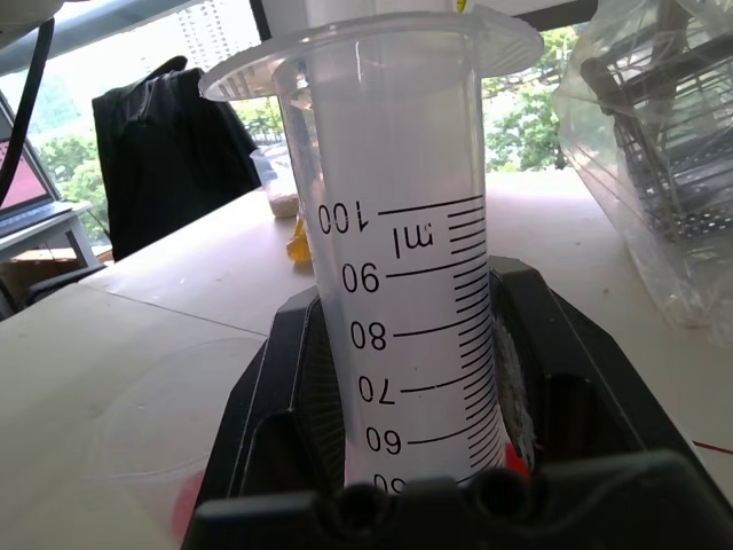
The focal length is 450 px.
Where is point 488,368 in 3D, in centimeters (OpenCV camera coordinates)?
(2.3, 1.7, 8.2)

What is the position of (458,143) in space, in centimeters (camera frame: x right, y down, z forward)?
(1.6, -2.1, 7.3)

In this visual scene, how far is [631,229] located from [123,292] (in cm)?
51.8

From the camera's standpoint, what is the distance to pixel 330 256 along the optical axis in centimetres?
7.7

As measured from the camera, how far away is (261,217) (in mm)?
682

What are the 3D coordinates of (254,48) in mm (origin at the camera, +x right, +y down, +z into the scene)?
(-17, -36, 71)

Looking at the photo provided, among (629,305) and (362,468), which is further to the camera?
(629,305)

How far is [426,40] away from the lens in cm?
6.9

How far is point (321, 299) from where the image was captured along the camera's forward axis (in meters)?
0.084

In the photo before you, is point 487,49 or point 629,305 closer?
point 487,49

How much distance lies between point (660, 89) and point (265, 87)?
0.899 feet

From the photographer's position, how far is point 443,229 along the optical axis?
7.3 centimetres

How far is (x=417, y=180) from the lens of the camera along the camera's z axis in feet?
0.234

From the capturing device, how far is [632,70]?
27.2cm

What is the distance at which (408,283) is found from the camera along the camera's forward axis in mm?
74

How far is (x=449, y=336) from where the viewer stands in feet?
0.252

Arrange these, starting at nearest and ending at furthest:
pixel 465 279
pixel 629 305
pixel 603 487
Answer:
pixel 603 487
pixel 465 279
pixel 629 305

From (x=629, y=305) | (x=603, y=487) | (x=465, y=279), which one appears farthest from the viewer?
(x=629, y=305)

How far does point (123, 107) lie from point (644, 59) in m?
1.002

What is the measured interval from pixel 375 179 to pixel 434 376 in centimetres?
3.5

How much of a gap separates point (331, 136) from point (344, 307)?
2.9 centimetres

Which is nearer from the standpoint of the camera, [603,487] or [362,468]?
[603,487]

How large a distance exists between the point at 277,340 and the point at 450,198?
0.122 feet
